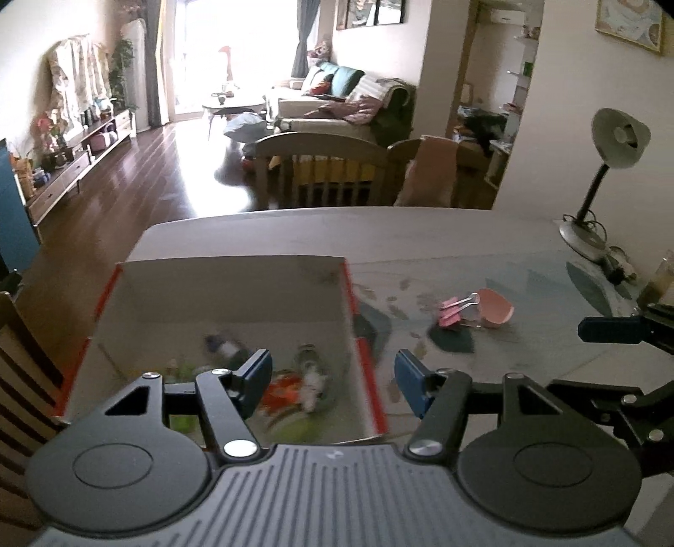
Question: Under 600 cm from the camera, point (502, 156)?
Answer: Yes.

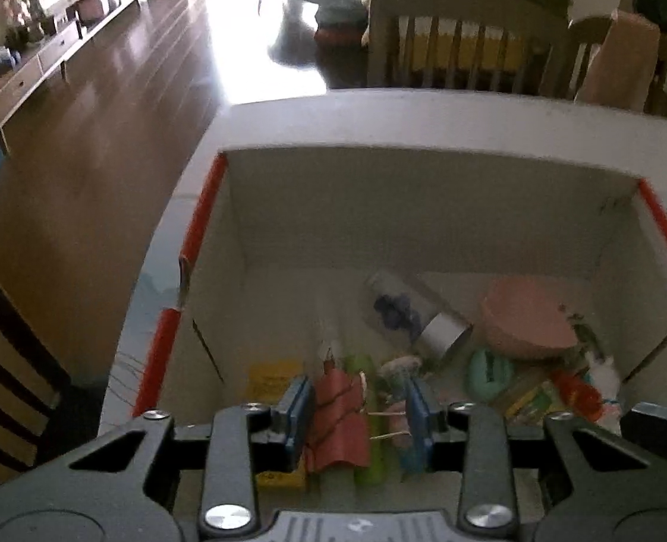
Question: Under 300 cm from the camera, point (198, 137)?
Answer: Yes.

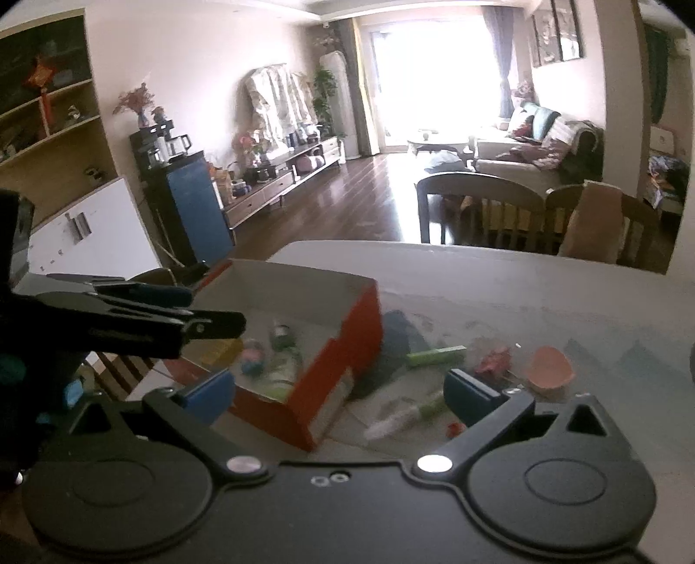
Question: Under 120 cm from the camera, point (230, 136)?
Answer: No.

